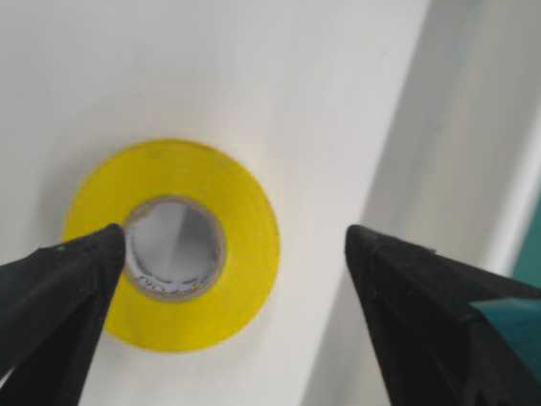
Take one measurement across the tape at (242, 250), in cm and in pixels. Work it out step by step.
Physical span ≈ 7.4 cm
Edge pixels: (131, 145), (223, 340)
Span in the image = √((223 - 131)² + (340 - 145)²) = 216 px
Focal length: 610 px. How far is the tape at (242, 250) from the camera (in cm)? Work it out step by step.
Depth = focal length · physical span / span in the image = 610 · 7.4 / 216 = 20.9 cm
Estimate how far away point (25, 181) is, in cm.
22.6
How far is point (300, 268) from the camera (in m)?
0.232
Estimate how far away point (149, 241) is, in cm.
21.6
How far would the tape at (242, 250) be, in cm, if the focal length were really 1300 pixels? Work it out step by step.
Depth = focal length · physical span / span in the image = 1300 · 7.4 / 216 = 44.5 cm
